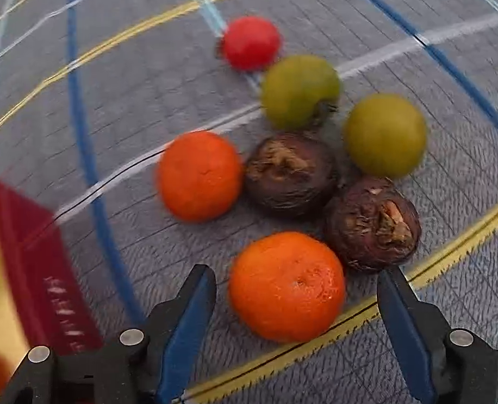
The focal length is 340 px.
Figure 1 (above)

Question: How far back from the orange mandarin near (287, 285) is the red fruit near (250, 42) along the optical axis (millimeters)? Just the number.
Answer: 51

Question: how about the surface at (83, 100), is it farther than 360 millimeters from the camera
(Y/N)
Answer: N

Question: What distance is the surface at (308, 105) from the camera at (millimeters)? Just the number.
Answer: 133

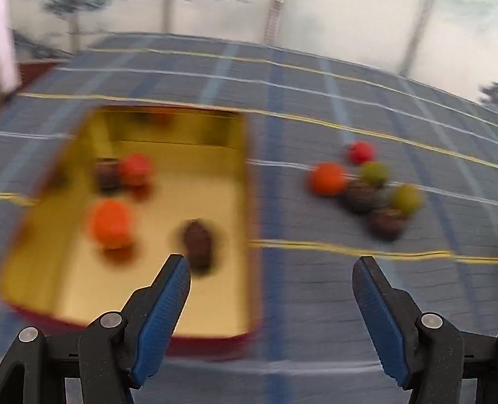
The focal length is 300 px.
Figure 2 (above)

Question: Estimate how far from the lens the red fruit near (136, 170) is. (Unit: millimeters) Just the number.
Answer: 272

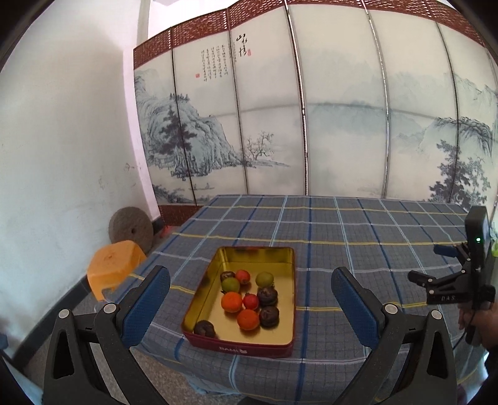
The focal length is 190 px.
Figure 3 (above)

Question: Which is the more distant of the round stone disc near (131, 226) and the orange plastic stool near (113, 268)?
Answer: round stone disc

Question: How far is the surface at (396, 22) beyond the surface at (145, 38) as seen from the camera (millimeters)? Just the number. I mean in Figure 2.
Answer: 187

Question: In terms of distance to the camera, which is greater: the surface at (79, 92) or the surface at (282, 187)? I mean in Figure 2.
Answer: surface at (79, 92)

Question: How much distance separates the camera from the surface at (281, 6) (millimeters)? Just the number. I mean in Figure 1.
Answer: 194

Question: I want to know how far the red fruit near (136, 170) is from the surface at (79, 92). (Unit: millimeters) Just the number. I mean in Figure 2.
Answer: 262

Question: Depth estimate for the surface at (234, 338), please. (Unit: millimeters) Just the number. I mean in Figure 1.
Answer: 128

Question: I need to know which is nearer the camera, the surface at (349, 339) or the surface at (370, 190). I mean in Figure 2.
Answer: surface at (349, 339)

